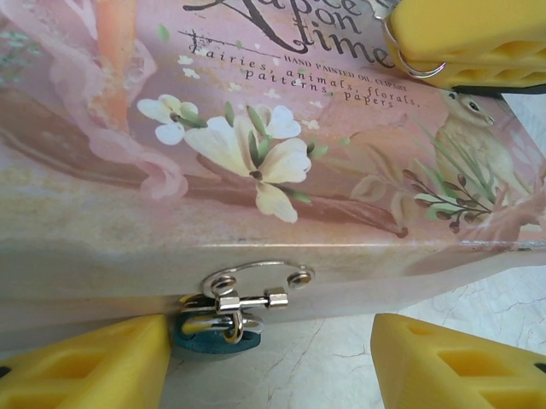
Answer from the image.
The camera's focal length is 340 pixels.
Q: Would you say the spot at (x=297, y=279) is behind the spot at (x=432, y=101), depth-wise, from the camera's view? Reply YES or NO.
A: NO
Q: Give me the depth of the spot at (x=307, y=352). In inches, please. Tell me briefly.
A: Around 5.5 inches.
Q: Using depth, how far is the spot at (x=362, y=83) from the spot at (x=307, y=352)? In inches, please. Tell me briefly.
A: Looks like 4.2 inches.
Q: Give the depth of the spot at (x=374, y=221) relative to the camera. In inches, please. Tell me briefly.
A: About 2.8 inches.
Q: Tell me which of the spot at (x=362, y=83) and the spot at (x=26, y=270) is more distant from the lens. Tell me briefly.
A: The spot at (x=362, y=83) is further away.
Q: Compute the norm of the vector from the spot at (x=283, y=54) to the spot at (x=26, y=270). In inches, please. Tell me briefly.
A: Approximately 3.0 inches.
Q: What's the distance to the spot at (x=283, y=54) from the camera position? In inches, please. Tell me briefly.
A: About 3.5 inches from the camera.
